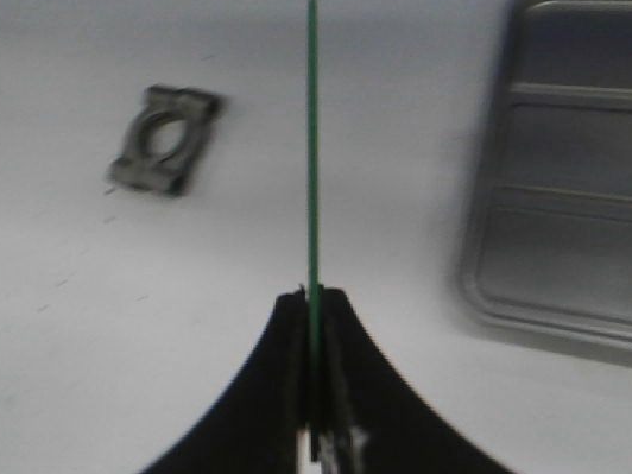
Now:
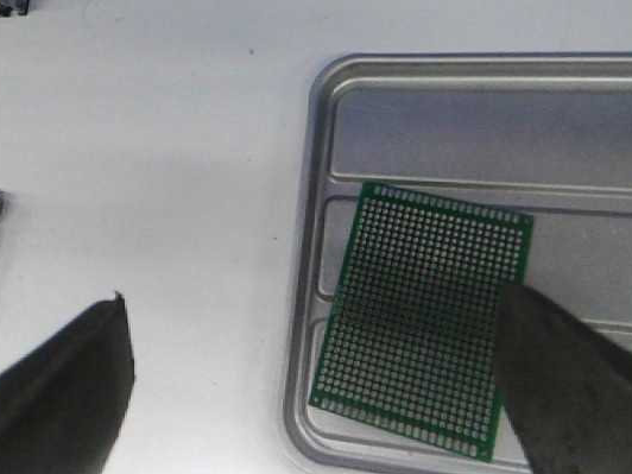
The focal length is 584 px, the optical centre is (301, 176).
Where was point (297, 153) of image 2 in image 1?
[485, 67]
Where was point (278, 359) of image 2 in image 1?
[457, 238]
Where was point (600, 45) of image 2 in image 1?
out of view
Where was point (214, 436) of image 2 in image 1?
[395, 296]
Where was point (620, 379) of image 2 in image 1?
on the gripper
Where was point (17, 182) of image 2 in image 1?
[233, 85]
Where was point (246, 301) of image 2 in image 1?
[429, 189]
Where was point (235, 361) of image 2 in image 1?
[417, 237]
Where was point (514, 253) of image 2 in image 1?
out of view
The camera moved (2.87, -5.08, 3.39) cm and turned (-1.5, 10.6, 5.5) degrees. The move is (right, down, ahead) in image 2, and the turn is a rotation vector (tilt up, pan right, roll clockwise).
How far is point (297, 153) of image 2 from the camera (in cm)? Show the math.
Match in image 1: (485, 67)
Lens distortion: small
Corrected for the turn = (485, 67) rotated by (1.5, -10.6, -5.5) degrees = (361, 44)
Disparity in y = 44 − 153 = -109 px
Pixels from centre = 44 − 176 = -132 px
Depth = (focal length × move down − pixels from centre × move ahead) ÷ disparity = (584 × (-5.08) − (-132) × 3.39) ÷ (-109) = (-2966.72 − (-447.48)) ÷ (-109) = -2519.24 ÷ (-109) = 23.1 cm
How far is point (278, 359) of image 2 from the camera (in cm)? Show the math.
Match in image 1: (457, 238)
Lens distortion: small
Corrected for the turn = (457, 238) rotated by (1.5, -10.6, -5.5) degrees = (350, 211)
Disparity in y = 211 − 359 = -148 px
Pixels from centre = 211 − 176 = 35 px
Depth = (focal length × move down − pixels from centre × move ahead) ÷ disparity = (584 × (-5.08) − 35 × 3.39) ÷ (-148) = (-2966.72 − 118.65) ÷ (-148) = -3085.37 ÷ (-148) = 20.8 cm
